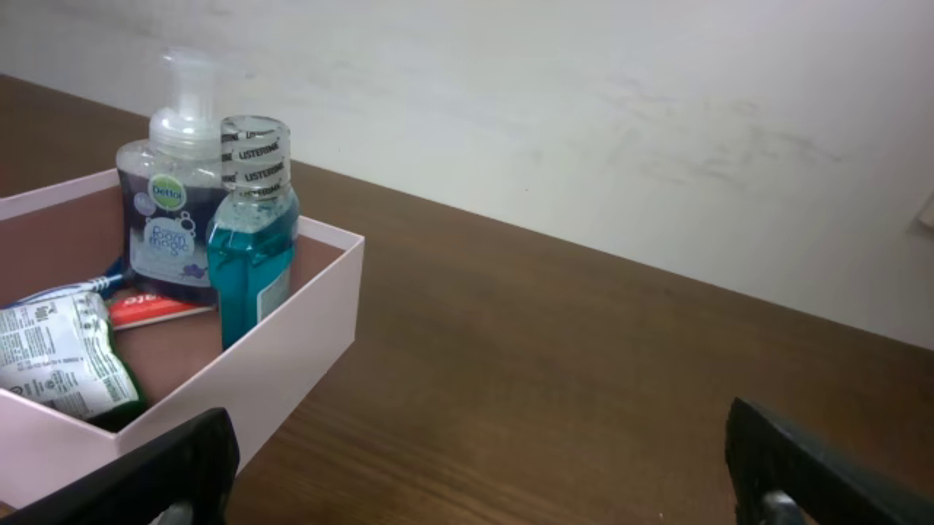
**Question:** If the gripper moves 0.2 m in the direction it points, is it still short of the box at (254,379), or not?
Options: No | Yes
**Answer:** No

**Question:** teleop check: sideways distance from claw to the bottle at (254,225)?
Options: left 0.103 m | right 0.103 m
**Answer:** left 0.103 m

**Question:** Measured only along the gripper's pointing direction, how far away from the fingertips is the bottle at (254,225)?
Options: 0.308 m | 0.145 m | 0.656 m
**Answer:** 0.145 m

**Question:** Looking at this frame, should the TCP go left to align with the box?
Options: No | Yes
**Answer:** Yes

